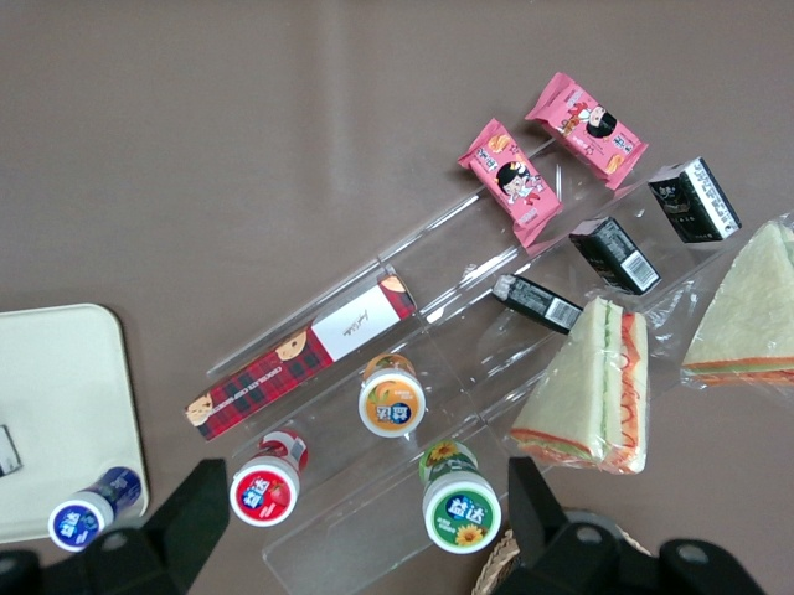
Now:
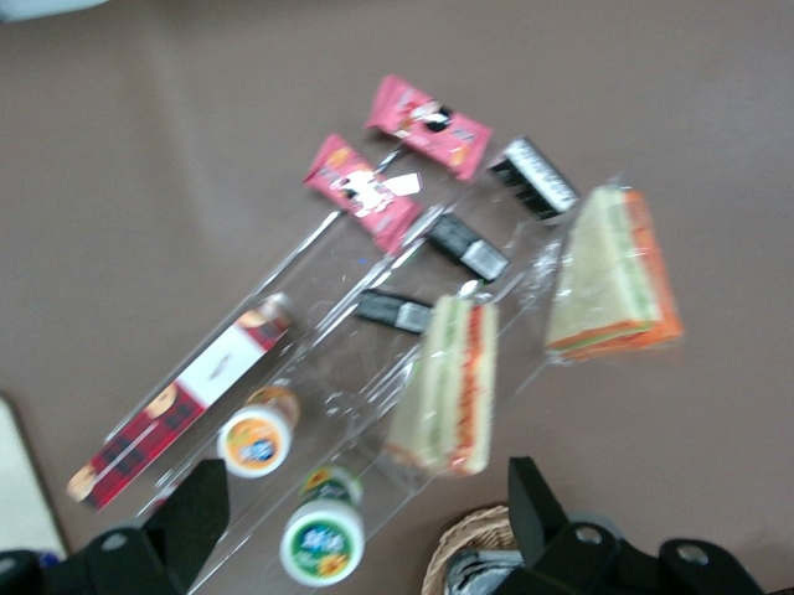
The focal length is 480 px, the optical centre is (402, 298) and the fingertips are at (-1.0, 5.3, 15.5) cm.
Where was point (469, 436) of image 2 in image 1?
[632, 437]
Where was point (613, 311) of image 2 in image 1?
[791, 344]
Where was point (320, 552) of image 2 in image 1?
[463, 520]
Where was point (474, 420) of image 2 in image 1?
[635, 423]
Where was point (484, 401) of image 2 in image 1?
[642, 406]
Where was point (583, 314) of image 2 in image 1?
[749, 341]
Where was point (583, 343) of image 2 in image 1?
[735, 370]
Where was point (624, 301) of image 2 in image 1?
out of view
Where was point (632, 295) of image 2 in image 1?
out of view
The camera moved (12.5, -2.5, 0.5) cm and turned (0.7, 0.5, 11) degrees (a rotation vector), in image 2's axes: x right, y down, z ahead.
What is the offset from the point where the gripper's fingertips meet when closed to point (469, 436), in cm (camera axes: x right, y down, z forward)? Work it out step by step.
Same point in image 1: (632, 437)
Lens distortion: small
With the camera's turn undone = (632, 437) rotated by (-0.7, -0.5, -11) degrees = (650, 397)
Disparity in x = 650 - 469 = 181 px
Pixels from centre = 650 - 402 = 248 px
Depth = (focal length * move right - pixels from centre * move ahead) / disparity = (480 * 12.5 - 248 * 0.5) / 181 = (6000 - 124) / 181 = 5876 / 181 = 32.5 cm
Right of the camera ~ 4.6 cm
Down from the camera ~ 9.5 cm
Offset = (right, down, depth) - fingertips = (4.6, 9.5, 32.5) - (-1.0, 5.3, 15.5) = (5.6, 4.2, 17.0) cm
Would the fingertips close on that exact spot? no
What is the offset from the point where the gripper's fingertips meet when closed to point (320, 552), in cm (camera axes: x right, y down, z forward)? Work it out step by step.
Same point in image 1: (463, 520)
Lens distortion: small
With the camera's turn undone = (463, 520) rotated by (-0.7, -0.5, -11) degrees = (501, 511)
Disparity in x = 501 - 320 = 181 px
Pixels from centre = 501 - 402 = 99 px
Depth = (focal length * move right - pixels from centre * move ahead) / disparity = (480 * 12.5 - 99 * 0.5) / 181 = (6000 - 49.5) / 181 = 5950.5 / 181 = 32.9 cm
Right of the camera ~ -5.7 cm
Down from the camera ~ 17.6 cm
Offset = (right, down, depth) - fingertips = (-5.7, 17.6, 32.9) - (-1.0, 5.3, 15.5) = (-4.7, 12.3, 17.4) cm
Would the fingertips close on that exact spot? no
